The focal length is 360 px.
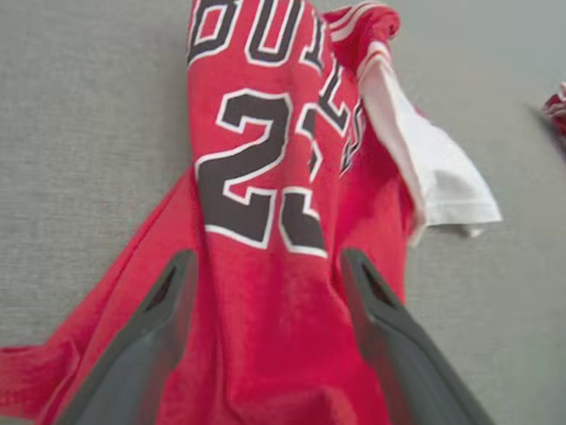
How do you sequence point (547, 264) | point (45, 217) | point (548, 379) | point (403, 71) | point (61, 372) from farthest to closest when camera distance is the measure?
point (403, 71) > point (547, 264) > point (548, 379) > point (45, 217) > point (61, 372)

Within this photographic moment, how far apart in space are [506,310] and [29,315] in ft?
1.015

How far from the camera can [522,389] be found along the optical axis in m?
0.251

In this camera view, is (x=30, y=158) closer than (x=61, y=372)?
No

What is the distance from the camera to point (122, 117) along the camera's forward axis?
0.666 ft

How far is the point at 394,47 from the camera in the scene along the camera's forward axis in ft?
1.281

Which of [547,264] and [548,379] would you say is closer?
[548,379]

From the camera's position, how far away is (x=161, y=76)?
0.752 ft

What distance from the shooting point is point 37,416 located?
0.126 m

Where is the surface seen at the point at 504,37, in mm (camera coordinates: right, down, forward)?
(542, -429, 891)

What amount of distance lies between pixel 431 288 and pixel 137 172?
0.201m

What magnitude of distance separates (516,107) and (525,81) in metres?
0.118

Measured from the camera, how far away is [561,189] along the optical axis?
40.9 centimetres

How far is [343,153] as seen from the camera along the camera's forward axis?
225mm

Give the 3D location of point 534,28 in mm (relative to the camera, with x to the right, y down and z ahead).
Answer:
(611, -446, 880)

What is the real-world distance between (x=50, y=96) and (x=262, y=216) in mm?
131

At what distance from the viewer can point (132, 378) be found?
65mm

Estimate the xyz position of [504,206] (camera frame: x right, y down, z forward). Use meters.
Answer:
(0.203, -0.005, 0.329)

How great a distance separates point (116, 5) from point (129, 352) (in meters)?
0.258

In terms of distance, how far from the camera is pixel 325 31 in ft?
0.756

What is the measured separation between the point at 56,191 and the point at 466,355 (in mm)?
265

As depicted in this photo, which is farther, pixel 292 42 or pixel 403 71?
pixel 403 71

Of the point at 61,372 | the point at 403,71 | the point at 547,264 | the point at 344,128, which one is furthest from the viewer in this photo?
the point at 403,71
